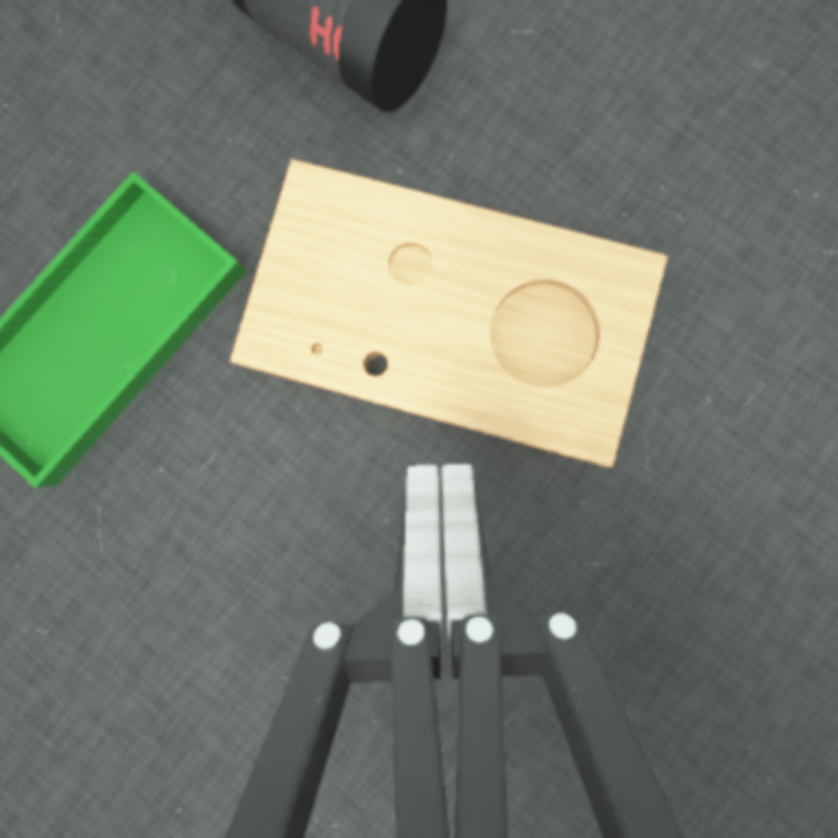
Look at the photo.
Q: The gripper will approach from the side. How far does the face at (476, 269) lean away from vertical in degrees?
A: 90
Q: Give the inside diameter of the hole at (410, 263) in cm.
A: 1.7
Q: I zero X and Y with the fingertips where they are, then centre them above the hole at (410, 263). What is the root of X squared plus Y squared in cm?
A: 8.1
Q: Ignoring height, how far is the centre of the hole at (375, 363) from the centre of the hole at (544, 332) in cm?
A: 6.5
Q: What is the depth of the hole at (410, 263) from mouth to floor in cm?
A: 0.4
